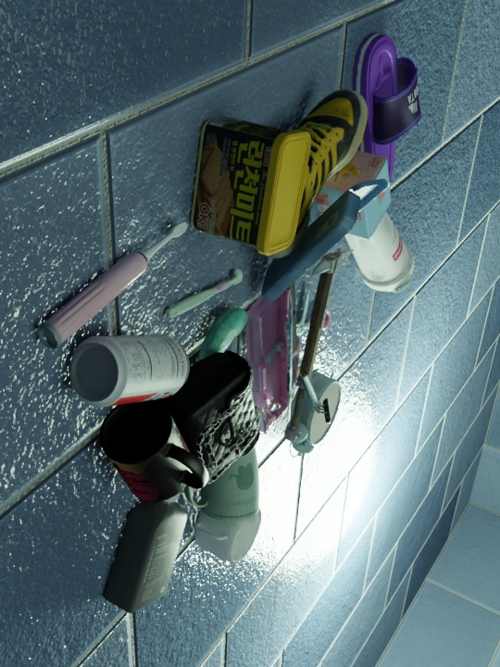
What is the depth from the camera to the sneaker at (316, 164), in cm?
103.3
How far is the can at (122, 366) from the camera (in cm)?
88.3
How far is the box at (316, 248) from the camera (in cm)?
109.4
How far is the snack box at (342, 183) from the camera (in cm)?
120.0
